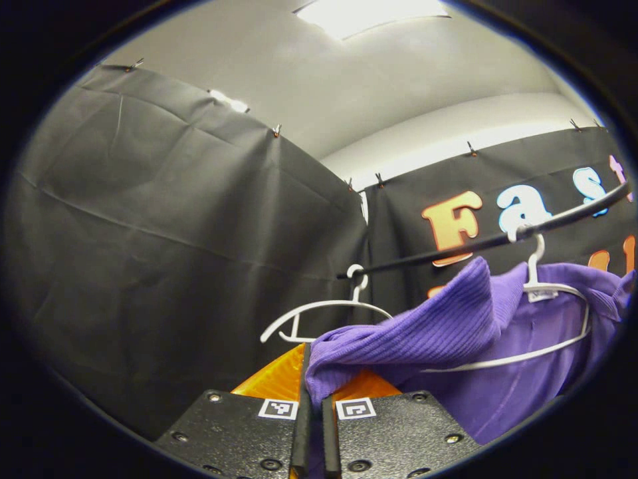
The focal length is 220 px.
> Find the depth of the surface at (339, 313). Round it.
The depth is 73 cm.
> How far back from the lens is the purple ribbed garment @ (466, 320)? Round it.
About 9 cm from the camera.
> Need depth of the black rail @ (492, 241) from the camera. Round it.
Looks like 20 cm.
